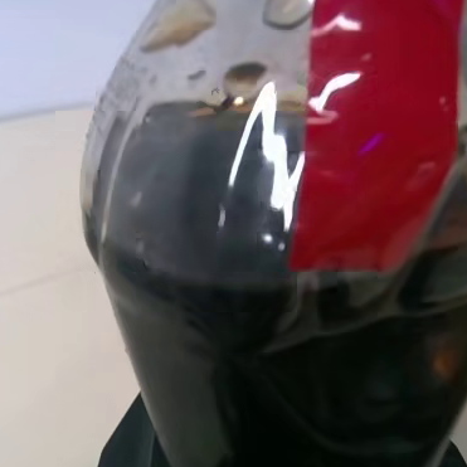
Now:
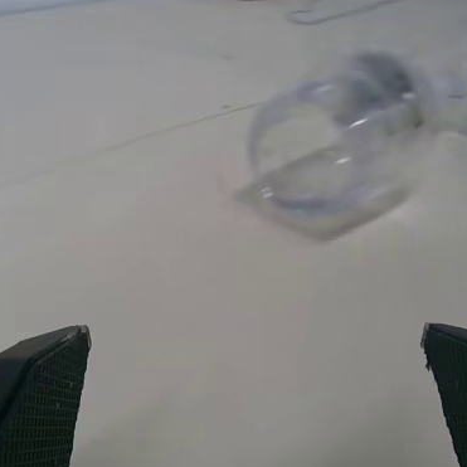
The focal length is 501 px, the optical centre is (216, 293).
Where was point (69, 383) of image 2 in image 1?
on the gripper
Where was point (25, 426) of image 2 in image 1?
on the gripper
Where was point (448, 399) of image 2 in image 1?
on the gripper
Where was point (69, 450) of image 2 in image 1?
on the gripper
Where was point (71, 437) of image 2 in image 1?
on the gripper
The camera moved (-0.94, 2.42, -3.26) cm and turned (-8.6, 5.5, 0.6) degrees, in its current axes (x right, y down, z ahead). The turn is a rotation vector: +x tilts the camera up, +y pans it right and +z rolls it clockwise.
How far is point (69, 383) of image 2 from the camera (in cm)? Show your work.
Same point in image 1: it moves with the camera, so can't triangulate
Depth by eye ≈ 9.1 cm
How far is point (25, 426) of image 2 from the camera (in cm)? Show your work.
Same point in image 1: it moves with the camera, so can't triangulate
Depth by eye ≈ 7.0 cm
